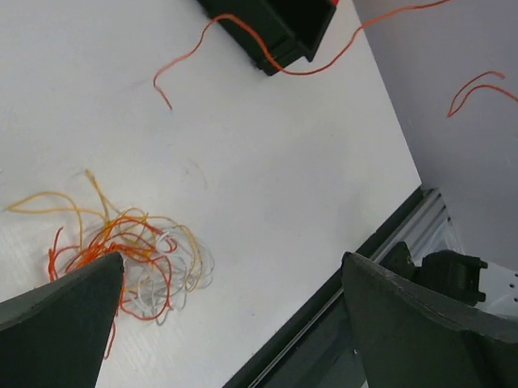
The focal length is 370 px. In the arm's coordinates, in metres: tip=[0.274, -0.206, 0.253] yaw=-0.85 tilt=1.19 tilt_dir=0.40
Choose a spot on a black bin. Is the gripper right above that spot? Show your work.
Black bin: at (294, 35)
Going straight down, the gripper lands at: (73, 276)
Offset right in the image ≈ 0.213 m
Offset up in the image ≈ 0.292 m
Image right, in the arm's axes = (cos(yaw), sin(yaw)) = (cos(-0.85), sin(-0.85)) = (0.660, -0.751)
Image up, in the arm's axes = (-sin(yaw), cos(yaw)) = (0.751, 0.660)
Move = offset right · image right + offset up · image up = 0.213 · (0.660, -0.751) + 0.292 · (0.751, 0.660) = (0.360, 0.033) m
Target = tip + move = (0.274, -0.206) + (0.360, 0.033) = (0.634, -0.173) m
Length of the move = √(0.360² + 0.033²) = 0.362 m
Lined up (within 0.02 m)? 0.362 ≥ 0.02, so no
